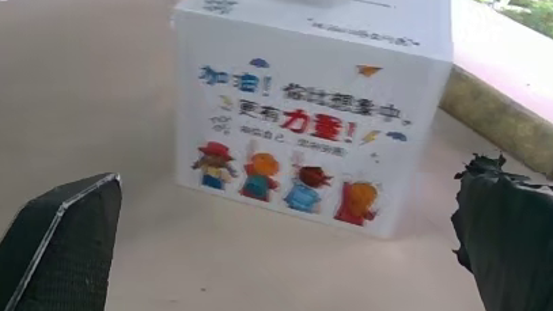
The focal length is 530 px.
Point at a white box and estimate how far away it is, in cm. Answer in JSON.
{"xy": [315, 69], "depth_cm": 31.4}
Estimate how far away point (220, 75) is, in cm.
33.7
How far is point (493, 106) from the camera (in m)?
0.435
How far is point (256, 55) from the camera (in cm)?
32.3
